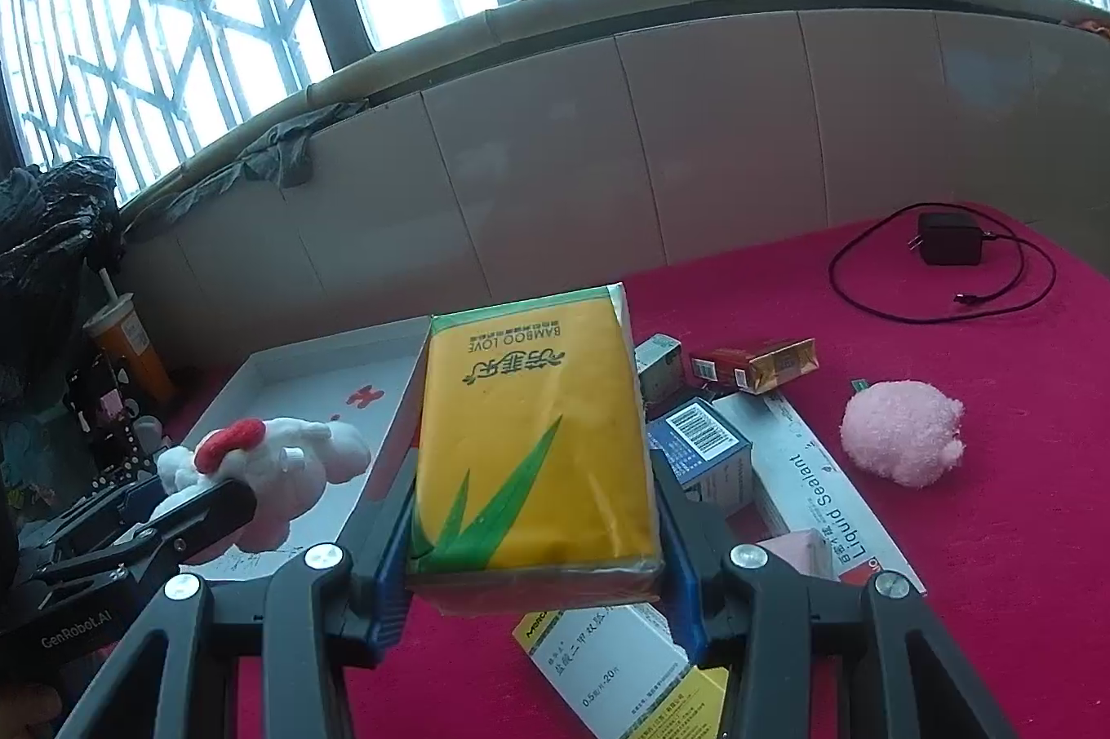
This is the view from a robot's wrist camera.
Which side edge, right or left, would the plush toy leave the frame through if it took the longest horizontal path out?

right

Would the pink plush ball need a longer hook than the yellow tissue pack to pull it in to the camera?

yes

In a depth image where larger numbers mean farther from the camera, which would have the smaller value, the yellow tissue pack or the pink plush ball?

the yellow tissue pack

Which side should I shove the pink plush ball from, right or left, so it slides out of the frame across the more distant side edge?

right

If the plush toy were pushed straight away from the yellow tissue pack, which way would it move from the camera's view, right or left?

left

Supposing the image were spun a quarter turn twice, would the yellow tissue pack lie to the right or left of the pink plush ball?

right

